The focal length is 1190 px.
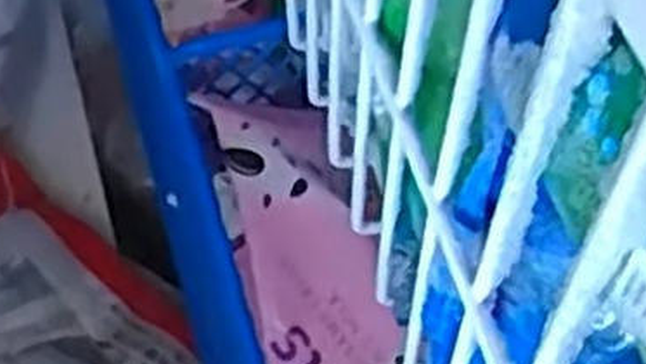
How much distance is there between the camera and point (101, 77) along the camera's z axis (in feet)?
2.19

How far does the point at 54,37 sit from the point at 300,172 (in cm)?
31.8

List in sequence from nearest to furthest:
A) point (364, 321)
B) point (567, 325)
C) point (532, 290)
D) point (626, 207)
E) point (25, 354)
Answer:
point (626, 207) < point (567, 325) < point (532, 290) < point (364, 321) < point (25, 354)

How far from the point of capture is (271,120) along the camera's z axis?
0.37 metres

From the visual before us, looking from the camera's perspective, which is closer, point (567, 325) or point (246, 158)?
point (567, 325)

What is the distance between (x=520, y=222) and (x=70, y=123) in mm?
480

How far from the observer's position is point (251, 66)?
378 millimetres

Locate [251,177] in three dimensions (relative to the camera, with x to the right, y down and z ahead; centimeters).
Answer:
(-2.1, -0.1, 35.3)

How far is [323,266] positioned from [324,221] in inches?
0.55

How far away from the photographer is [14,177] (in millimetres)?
570

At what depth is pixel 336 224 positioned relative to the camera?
14.10 inches

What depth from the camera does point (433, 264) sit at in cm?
21.0

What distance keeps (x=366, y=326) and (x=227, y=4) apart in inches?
4.55

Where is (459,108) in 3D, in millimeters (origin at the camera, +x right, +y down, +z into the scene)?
(20, -11, 181)

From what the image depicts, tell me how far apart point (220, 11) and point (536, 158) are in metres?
0.25

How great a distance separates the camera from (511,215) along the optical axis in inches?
6.54

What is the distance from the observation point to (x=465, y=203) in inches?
7.73

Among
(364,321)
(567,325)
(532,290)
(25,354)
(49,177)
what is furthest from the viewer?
(49,177)

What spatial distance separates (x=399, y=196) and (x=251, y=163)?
12.4 cm

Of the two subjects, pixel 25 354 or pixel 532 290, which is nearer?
pixel 532 290

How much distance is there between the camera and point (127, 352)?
530 mm

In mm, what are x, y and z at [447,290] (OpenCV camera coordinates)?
(22, 19, 211)

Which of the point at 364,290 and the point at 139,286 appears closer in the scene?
the point at 364,290
